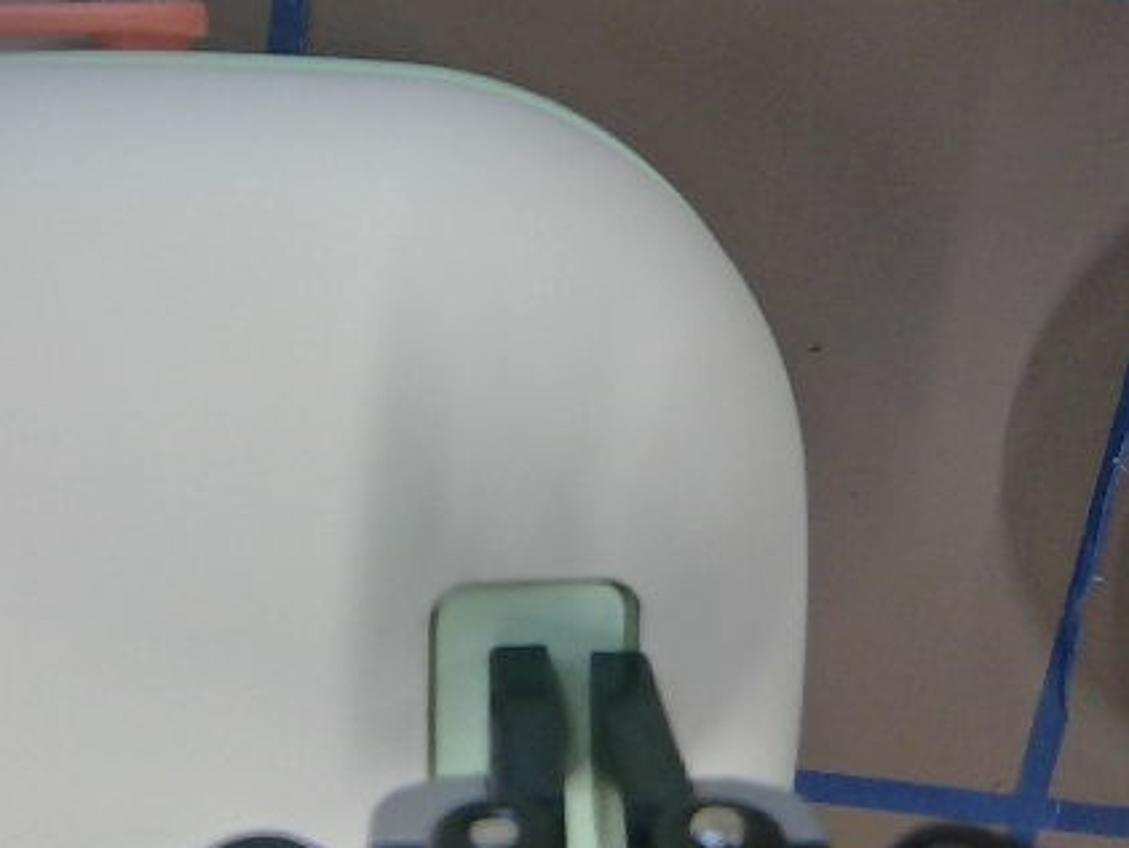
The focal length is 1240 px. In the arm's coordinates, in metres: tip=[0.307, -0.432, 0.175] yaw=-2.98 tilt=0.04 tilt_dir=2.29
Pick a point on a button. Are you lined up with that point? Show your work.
Button: pixel (472, 635)
Going straight down, the gripper lands at: (502, 408)
Error right in the picture ≈ -0.011 m
Error up in the picture ≈ 0.013 m, ignoring height (the point only appears below the landing spot because of the viewpoint)
Picture right, in the arm's axes = (cos(yaw), sin(yaw)) = (cos(-2.98), sin(-2.98)) = (-0.987, -0.161)
Picture up, in the arm's axes = (-sin(yaw), cos(yaw)) = (0.161, -0.987)
Move = error right × picture right + error up × picture up = -0.011 × (-0.987, -0.161) + 0.013 × (0.161, -0.987) = (0.013, -0.011) m
New position = tip + move = (0.307, -0.432) + (0.013, -0.011) = (0.320, -0.443) m
Length of the move = √(0.013² + (-0.011)²) = 0.017 m
Lined up (within 0.02 m)? 0.017 < 0.02, so yes
